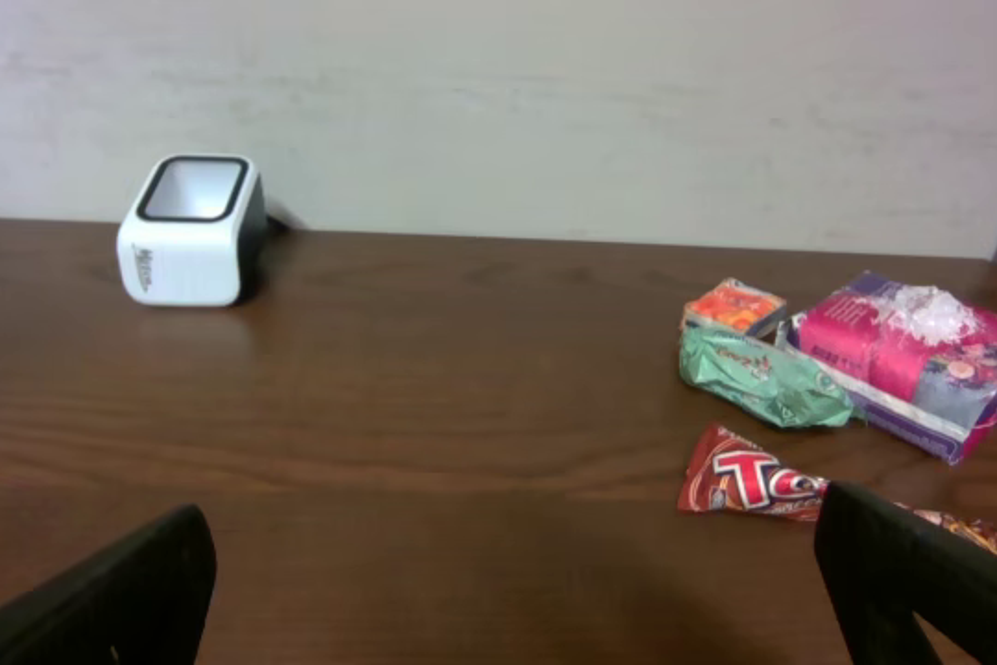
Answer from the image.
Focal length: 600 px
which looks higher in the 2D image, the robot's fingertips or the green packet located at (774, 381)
The green packet located at (774, 381) is higher in the 2D image.
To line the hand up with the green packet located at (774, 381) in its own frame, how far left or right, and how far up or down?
Shift 172 millimeters to the right and 116 millimeters down.
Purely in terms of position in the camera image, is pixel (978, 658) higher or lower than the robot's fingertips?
Pixel (978, 658) is lower in the camera image.
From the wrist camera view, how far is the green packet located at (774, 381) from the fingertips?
333 millimeters away.
